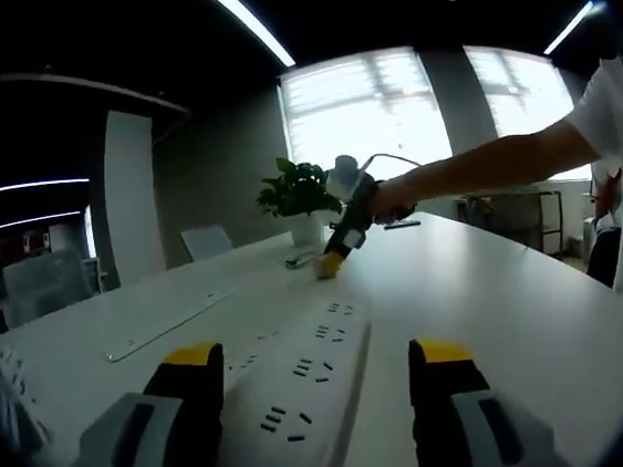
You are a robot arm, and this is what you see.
Checking: how far is point (323, 157) from my camera right now? Answer in m. Just the number.
2.44
Give the depth of point (498, 342) relative to the camera. Answer in m. Just the number.
0.13
Give the depth of point (128, 183) relative to the camera. Answer in m. Just the number.
2.04
Estimate how far from the lens point (143, 175) is. Answer in m. Just the number.
2.23
Distance from point (139, 209) to point (166, 100)? Answer in m. Just the number.
1.39
What's the range from the camera to point (139, 209)? Answer in m. Just the number.
2.17
